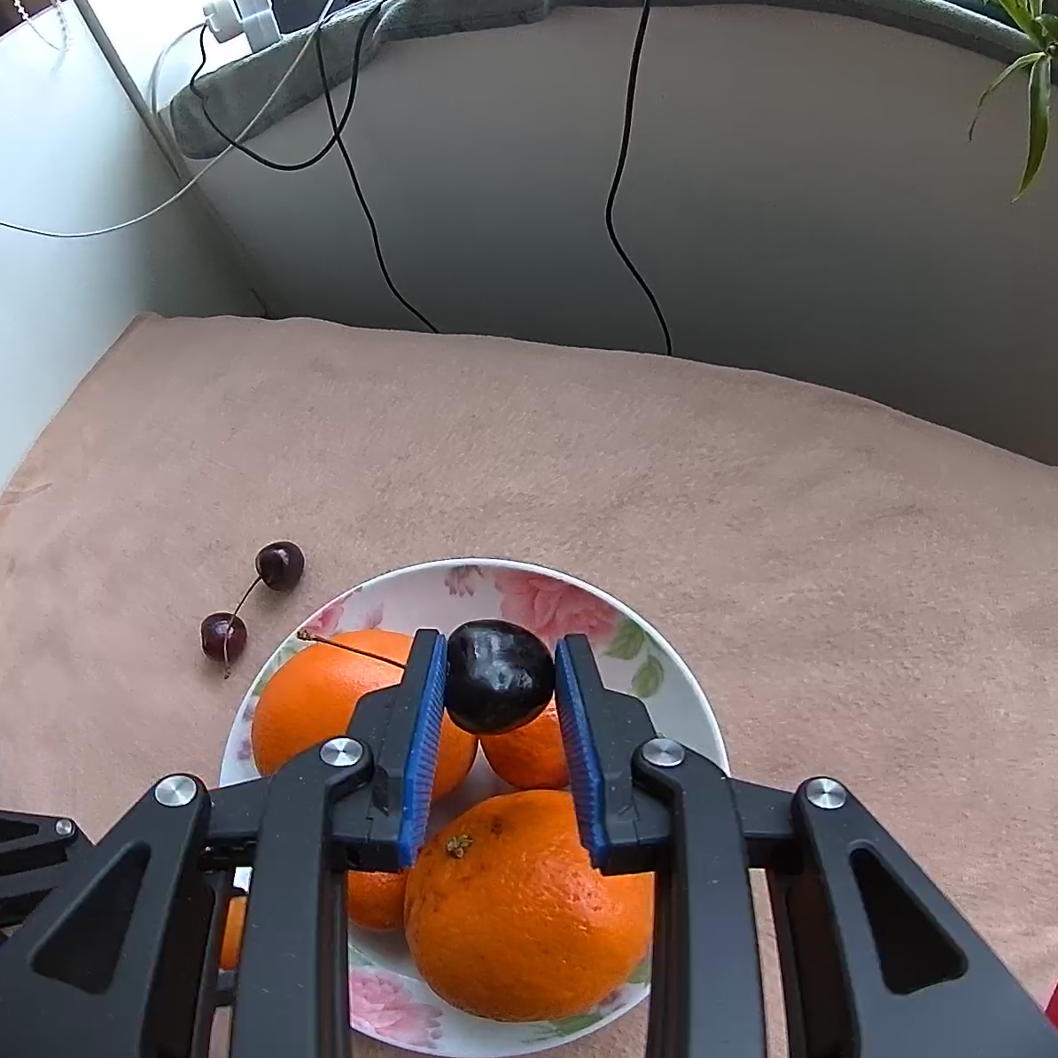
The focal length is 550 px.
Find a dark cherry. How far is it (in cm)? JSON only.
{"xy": [498, 677], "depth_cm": 11.9}
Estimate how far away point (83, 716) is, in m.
0.242
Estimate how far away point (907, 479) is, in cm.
19.6
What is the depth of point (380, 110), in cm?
32.2
